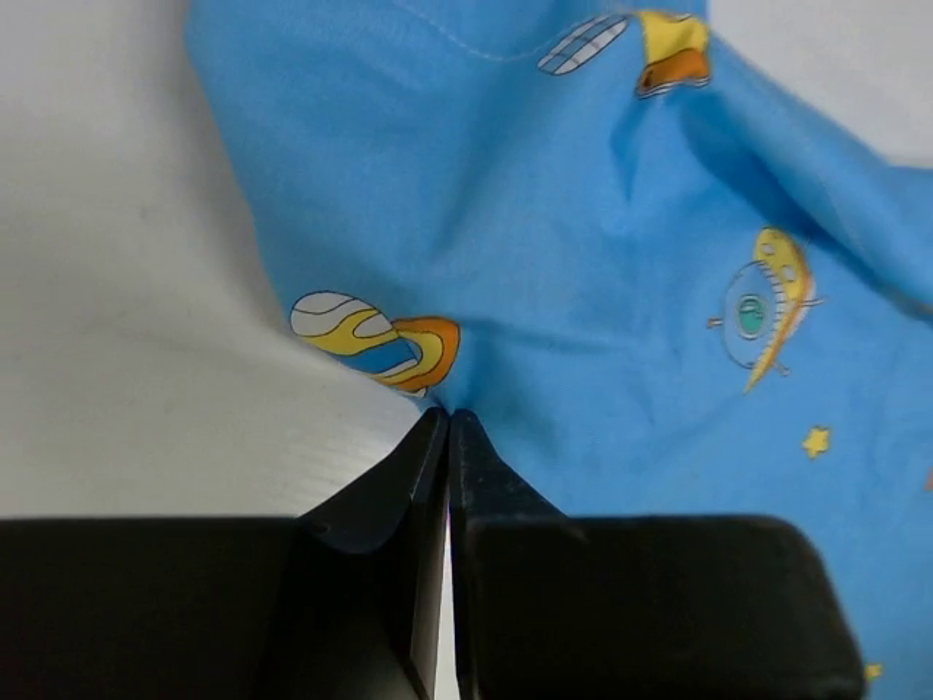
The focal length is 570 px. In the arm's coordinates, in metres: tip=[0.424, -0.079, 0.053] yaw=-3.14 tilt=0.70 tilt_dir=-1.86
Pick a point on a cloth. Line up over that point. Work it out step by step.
Cloth: at (583, 248)
Spot straight below the gripper: (431, 392)
Gap right in the picture ≈ 0.048 m
Gap up in the picture ≈ 0.043 m
Picture right, in the arm's axes = (cos(yaw), sin(yaw)) = (cos(-3.14), sin(-3.14)) = (-1.000, -0.002)
Picture up, in the arm's axes = (-sin(yaw), cos(yaw)) = (0.002, -1.000)
Move = gap right × picture right + gap up × picture up = 0.048 × (-1.000, -0.002) + 0.043 × (0.002, -1.000) = (-0.048, -0.043) m
Goal = tip + move = (0.424, -0.079) + (-0.048, -0.043) = (0.376, -0.122) m
Distance to move = √((-0.048)² + (-0.043)²) = 0.064 m
Lined up before moving (within 0.02 m)? 0.064 ≥ 0.02, so no
